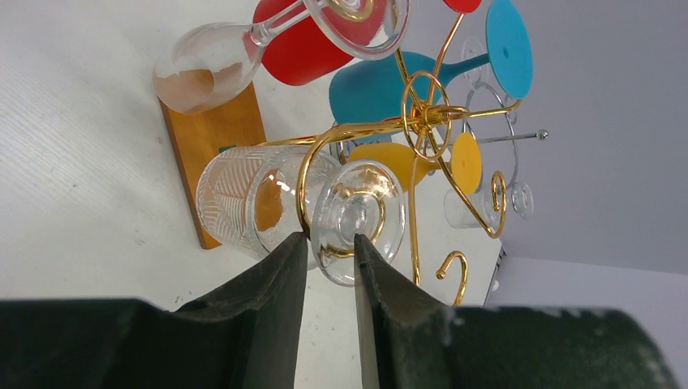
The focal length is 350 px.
farther from viewpoint the spot at (239, 32) vs the spot at (277, 190)	the spot at (239, 32)
depth at the spot at (279, 296)	3.3 inches
closer to viewer the spot at (83, 225) vs the spot at (574, 105)	the spot at (83, 225)
the spot at (657, 126) compared to the spot at (400, 213), nearer	the spot at (400, 213)
real distance the spot at (279, 296) to the spot at (574, 105)	28.5 inches
